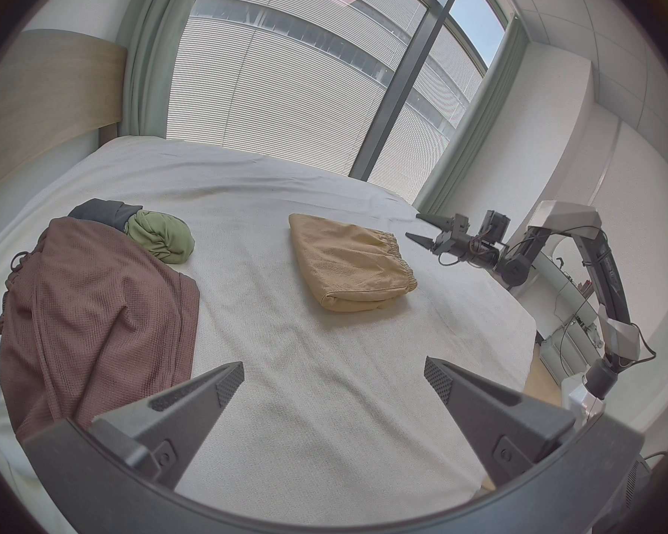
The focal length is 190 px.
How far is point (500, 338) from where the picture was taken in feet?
1.50

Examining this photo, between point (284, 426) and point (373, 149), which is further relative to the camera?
point (373, 149)

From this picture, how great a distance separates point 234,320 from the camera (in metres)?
0.23

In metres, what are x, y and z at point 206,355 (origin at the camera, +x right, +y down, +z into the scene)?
(-0.146, 0.102, 0.184)

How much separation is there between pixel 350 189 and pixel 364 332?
2.878 feet

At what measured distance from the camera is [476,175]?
162.3 cm

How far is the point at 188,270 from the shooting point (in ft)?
0.83

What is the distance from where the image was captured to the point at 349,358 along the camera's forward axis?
260 mm

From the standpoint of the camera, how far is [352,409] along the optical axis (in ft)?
0.67

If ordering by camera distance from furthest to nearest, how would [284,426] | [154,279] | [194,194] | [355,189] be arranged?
[355,189] > [194,194] > [154,279] > [284,426]

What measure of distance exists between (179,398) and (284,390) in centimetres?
17.6

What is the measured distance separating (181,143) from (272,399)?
1127 mm

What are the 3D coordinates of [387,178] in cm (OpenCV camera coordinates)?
(46.1, -76.5, 155.2)

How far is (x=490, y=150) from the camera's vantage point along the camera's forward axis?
4.769ft

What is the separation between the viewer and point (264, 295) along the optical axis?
28.4 cm

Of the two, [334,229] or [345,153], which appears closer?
[334,229]

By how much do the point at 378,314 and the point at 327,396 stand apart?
0.18 meters

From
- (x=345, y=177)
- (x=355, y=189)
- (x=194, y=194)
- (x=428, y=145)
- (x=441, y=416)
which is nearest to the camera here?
(x=441, y=416)

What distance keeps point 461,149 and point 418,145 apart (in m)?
0.49

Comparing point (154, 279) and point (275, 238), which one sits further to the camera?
point (275, 238)

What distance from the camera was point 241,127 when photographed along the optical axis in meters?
0.93

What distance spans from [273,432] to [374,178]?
5.509ft

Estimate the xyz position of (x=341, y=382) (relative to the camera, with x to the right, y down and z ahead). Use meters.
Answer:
(0.010, 0.148, 0.227)
